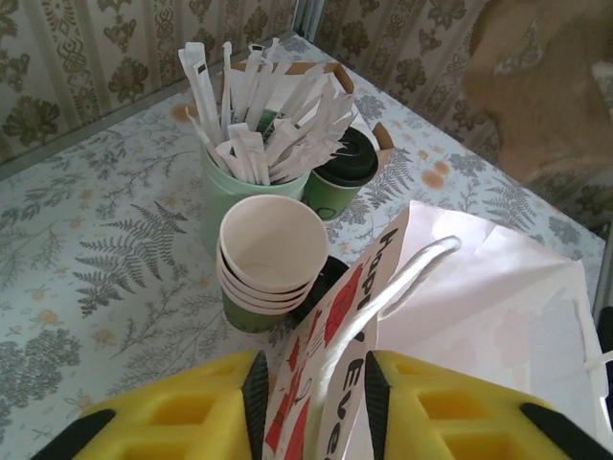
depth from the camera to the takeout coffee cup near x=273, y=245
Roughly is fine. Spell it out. three hundred seventy-one millimetres
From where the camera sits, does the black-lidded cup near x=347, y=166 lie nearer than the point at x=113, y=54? yes
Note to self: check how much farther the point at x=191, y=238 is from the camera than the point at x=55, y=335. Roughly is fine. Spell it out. ninety-four millimetres
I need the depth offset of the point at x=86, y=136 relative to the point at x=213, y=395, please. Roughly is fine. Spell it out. four hundred thirty-four millimetres
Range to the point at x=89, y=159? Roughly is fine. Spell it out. four hundred eighty millimetres
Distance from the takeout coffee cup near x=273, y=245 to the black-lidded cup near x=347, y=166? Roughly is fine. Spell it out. one hundred twenty-five millimetres
